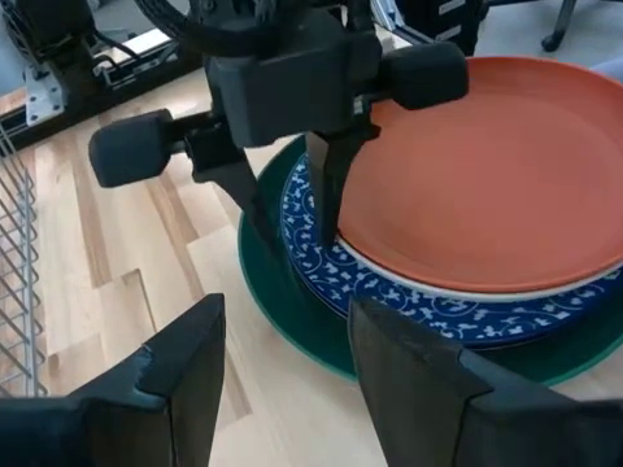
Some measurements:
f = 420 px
- measured fingertip distance to the orange plate seen at [501, 201]: 20.7 centimeters.
- gripper tip distance to the dark green plate seen at [550, 358]: 17.4 centimeters.
- the blue-and-white floral plate seen at [482, 323] gripper-relative location: Right 11.2 centimeters, down 6.3 centimeters, forward 9.6 centimeters.
